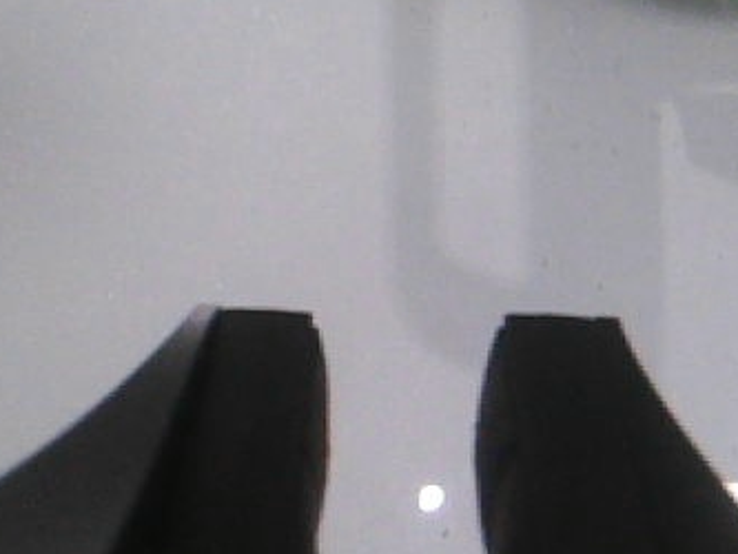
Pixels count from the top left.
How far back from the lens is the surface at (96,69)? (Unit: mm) approx. 328 mm
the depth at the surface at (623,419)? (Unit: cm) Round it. approx. 10 cm
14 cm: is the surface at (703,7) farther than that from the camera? yes
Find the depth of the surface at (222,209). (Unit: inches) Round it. approx. 13 in
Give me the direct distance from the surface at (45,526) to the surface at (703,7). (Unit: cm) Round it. approx. 30 cm
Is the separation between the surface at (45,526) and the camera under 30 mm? no
